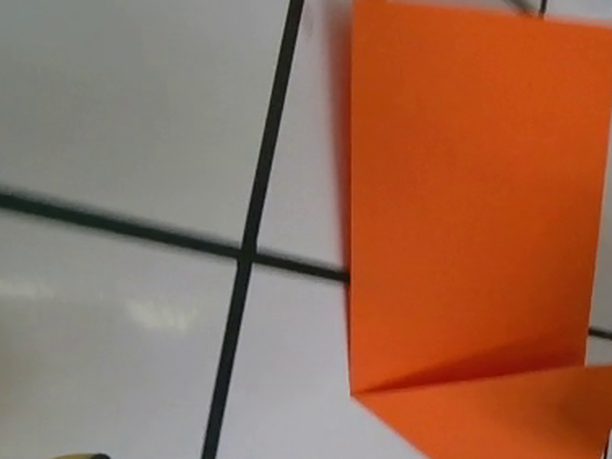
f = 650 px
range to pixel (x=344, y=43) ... 158 millimetres
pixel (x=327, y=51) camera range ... 155 millimetres
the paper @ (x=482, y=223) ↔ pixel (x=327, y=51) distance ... 67 millimetres
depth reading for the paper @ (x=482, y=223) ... 183 millimetres
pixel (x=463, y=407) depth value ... 182 millimetres
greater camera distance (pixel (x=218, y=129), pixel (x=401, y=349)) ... pixel (x=401, y=349)
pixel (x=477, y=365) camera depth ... 187 millimetres
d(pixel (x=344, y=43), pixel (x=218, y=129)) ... 42 millimetres
